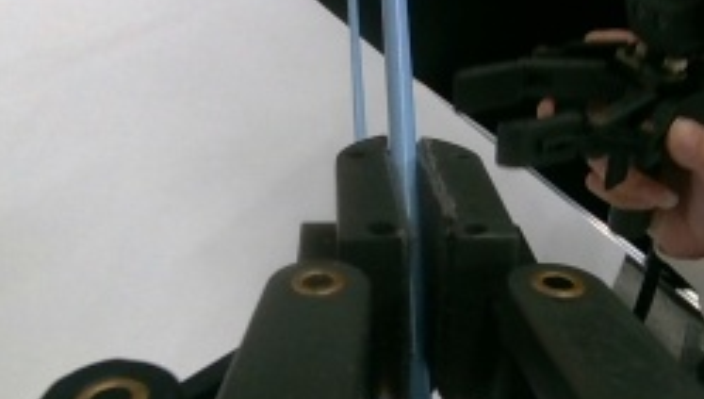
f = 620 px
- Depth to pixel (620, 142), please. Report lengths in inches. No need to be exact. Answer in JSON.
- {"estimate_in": 12}
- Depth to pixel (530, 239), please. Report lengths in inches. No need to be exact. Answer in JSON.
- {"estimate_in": 19}
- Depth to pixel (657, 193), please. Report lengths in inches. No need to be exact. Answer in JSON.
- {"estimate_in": 13}
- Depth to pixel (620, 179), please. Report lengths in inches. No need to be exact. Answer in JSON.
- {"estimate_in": 13}
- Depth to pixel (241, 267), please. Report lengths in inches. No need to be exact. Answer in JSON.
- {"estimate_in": 15}
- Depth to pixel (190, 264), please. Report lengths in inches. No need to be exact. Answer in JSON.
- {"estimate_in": 14}
